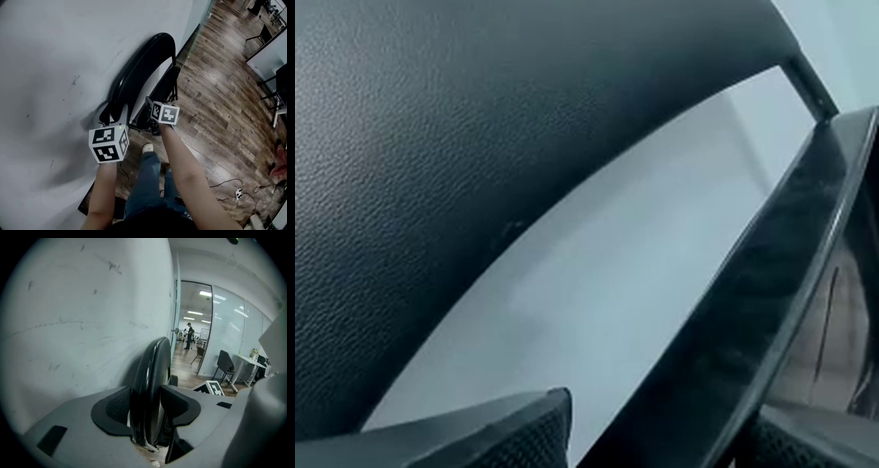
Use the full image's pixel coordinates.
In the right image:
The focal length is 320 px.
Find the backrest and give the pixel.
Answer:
(399, 111)

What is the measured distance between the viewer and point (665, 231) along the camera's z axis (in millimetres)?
254

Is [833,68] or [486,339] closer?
[486,339]

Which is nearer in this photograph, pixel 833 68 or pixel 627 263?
pixel 627 263

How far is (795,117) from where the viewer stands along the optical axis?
1.172 feet

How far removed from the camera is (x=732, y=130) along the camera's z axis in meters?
0.294

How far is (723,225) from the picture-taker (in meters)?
0.287

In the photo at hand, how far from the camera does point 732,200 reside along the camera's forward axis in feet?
0.958

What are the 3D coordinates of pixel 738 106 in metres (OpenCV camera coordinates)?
(0.156, -0.138, 0.299)

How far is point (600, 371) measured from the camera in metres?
0.223

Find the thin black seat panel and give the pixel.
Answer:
(725, 343)

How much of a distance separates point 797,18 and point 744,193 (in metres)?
0.350

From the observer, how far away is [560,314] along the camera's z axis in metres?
0.211

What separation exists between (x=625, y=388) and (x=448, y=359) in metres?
0.134

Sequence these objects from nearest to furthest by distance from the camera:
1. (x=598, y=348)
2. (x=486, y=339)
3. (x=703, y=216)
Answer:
(x=486, y=339) → (x=598, y=348) → (x=703, y=216)

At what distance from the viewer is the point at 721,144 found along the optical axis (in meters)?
0.286

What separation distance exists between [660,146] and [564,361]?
0.180m

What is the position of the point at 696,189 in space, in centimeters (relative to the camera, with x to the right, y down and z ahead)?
(9.6, -4.0, 26.9)

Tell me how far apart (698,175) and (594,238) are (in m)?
0.119
